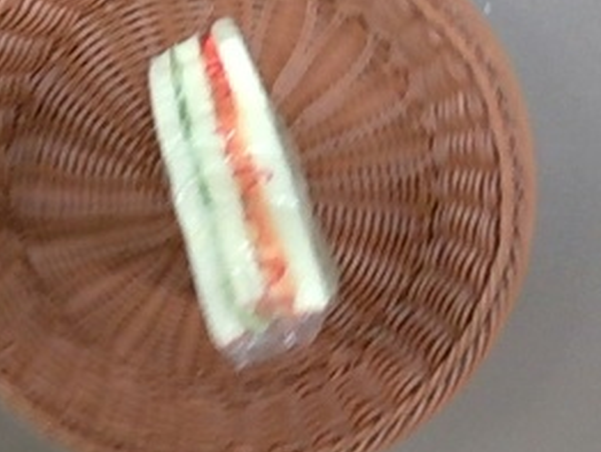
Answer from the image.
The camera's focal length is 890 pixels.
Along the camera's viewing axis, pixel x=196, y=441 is 0.464 m out.
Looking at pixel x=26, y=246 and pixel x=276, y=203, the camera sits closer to pixel x=276, y=203.
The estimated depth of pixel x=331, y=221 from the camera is 0.460 m.
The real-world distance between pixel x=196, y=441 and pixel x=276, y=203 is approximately 0.164 m.
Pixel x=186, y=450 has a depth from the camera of 0.460 m.
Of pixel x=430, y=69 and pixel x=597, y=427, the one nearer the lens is pixel x=430, y=69.
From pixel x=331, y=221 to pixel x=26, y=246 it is 0.161 m.
